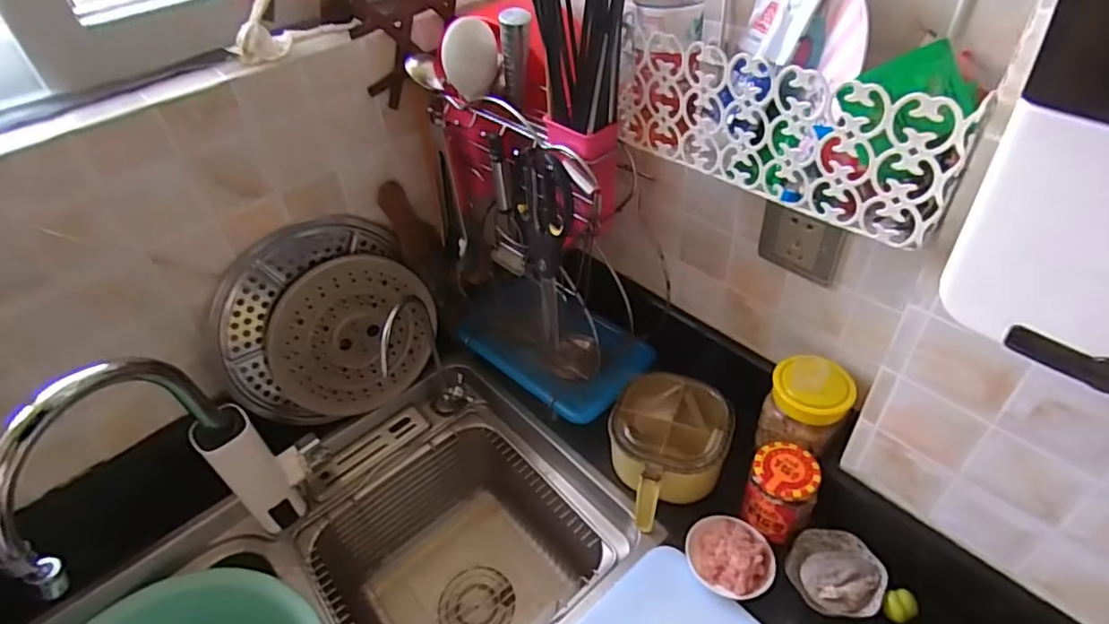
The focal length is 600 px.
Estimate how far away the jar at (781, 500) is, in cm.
65.7
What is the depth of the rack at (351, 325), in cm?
82.2
